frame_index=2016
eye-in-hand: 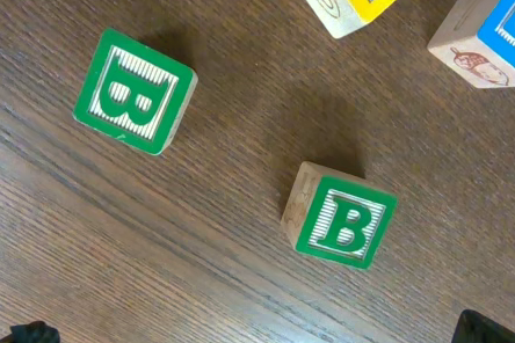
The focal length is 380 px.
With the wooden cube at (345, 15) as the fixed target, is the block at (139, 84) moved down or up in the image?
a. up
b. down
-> a
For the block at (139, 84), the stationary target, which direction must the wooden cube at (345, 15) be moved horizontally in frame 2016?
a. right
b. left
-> b
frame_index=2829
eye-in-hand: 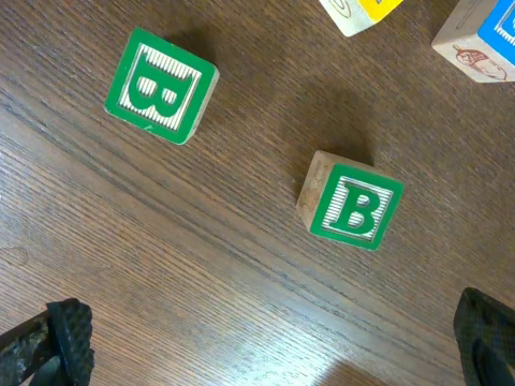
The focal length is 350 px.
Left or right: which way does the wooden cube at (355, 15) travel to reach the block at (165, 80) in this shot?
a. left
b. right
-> a
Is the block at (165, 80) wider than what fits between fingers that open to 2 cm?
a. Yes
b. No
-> a
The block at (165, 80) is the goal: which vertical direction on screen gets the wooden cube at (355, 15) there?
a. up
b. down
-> b
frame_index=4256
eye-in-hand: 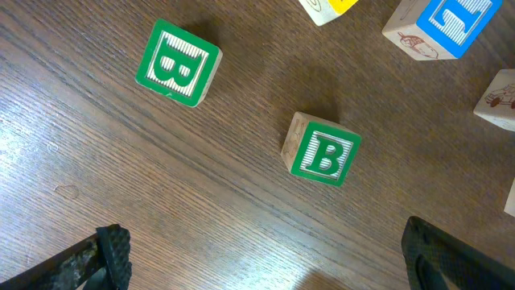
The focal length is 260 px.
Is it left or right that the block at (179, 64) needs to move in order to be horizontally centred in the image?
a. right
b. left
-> a
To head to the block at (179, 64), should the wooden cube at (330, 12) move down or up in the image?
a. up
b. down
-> b
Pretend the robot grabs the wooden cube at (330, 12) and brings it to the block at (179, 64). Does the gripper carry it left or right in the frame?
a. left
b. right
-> a
